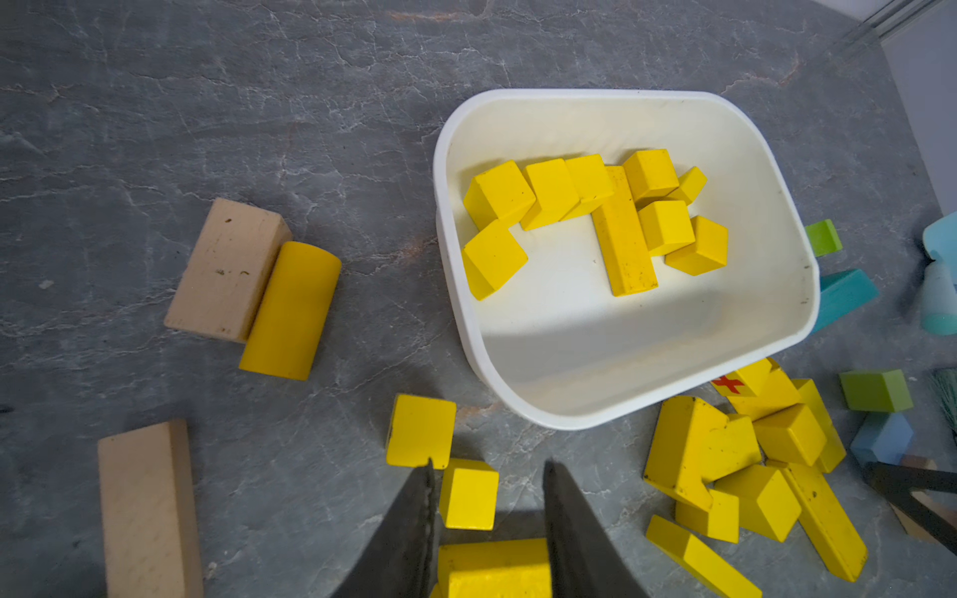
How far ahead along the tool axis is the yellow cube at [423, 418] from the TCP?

0.058m ahead.

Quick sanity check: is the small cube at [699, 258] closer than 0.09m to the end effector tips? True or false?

False.

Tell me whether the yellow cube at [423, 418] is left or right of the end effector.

My answer: left.

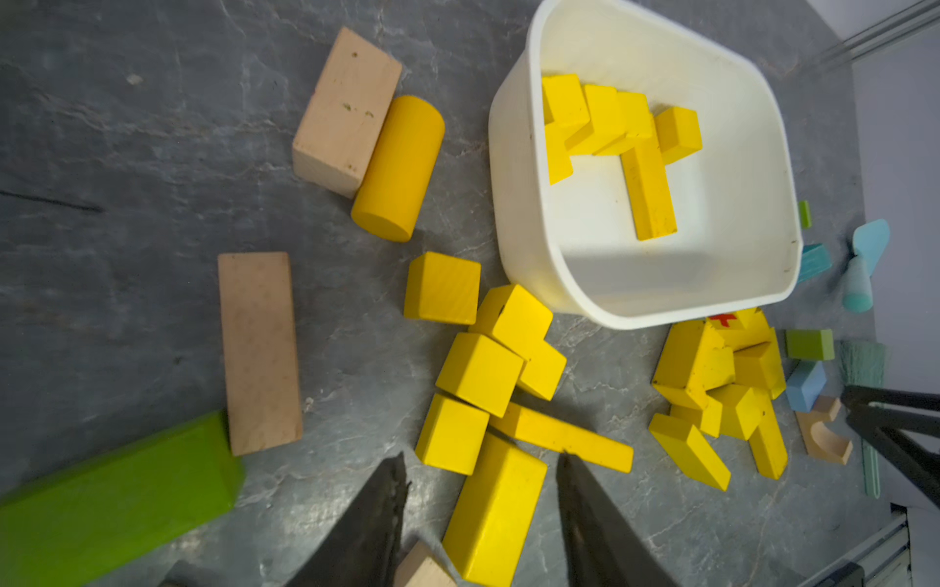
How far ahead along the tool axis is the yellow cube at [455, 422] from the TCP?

0.059m ahead.

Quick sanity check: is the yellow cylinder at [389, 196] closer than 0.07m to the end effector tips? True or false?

False.

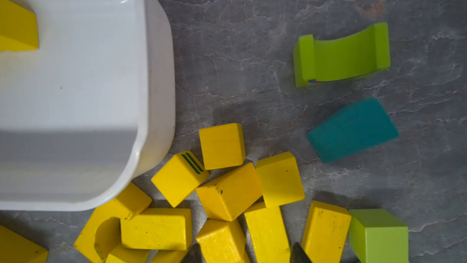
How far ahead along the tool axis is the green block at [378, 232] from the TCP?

0.037m ahead.

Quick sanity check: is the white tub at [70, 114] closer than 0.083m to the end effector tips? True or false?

False.

